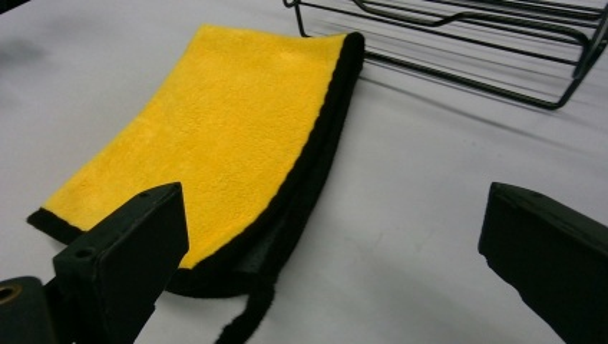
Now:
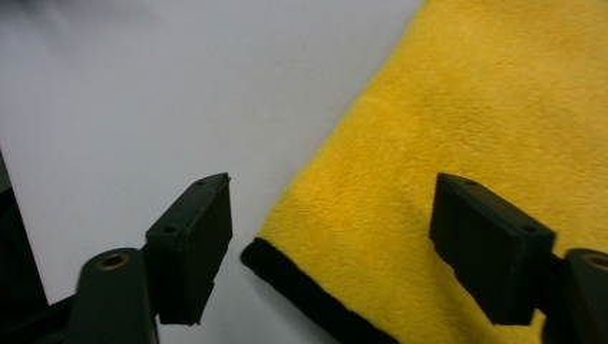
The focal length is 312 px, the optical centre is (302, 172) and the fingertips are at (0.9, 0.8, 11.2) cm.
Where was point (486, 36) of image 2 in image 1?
[213, 67]
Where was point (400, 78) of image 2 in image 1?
[156, 102]
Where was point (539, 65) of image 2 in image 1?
[238, 77]
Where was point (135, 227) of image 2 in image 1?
out of view
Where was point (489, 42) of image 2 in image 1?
[214, 70]
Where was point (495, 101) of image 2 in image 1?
[204, 103]
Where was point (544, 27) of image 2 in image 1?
[244, 56]
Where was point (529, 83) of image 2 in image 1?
[229, 89]
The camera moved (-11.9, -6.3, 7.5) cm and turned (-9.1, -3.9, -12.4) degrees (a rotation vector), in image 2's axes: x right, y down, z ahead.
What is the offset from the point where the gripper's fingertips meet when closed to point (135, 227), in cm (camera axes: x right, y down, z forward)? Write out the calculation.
Match in image 1: out of view, so can't triangulate
Depth ≈ 14.6 cm
Right of the camera = (x − centre x) × depth / focal length = (135 − 302) × 14.6 / 312 = -7.8 cm
Down from the camera = (y − centre y) × depth / focal length = (227 − 172) × 14.6 / 312 = 2.6 cm
From the fingertips = (right, down, depth) − fingertips = (-7.8, 2.6, 14.6) − (0.9, 0.8, 11.2) = (-8.7, 1.8, 3.4) cm
If I closed now, would that point be between the fingertips? no
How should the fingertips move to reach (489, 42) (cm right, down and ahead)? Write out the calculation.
Match in image 1: (214, 70)
Lens distortion: small
Corrected for the turn = (214, 70) rotated by (9.1, 3.9, 12.4) degrees = (262, -2)
Disparity in x = 262 − 489 = -227 px
Pixels from centre = 262 − 302 = -40 px
Depth = (focal length × move right − pixels from centre × move ahead) / disparity = (312 × (-11.9) − (-40) × 7.5) / (-227) = (-3712.8 − (-300)) / (-227) = -3412.8 / (-227) = 15.0 cm
Right of the camera = (x − centre x) × depth / focal length = (489 − 302) × 15.0 / 312 = 9.0 cm
Down from the camera = (y − centre y) × depth / focal length = (42 − 172) × 15.0 / 312 = -6.2 cm
From the fingertips = (right, down, depth) − fingertips = (9.0, -6.2, 15.0) − (0.9, 0.8, 11.2) = (8.1, -7.0, 3.8) cm
If I closed now, would that point be between the fingertips? no
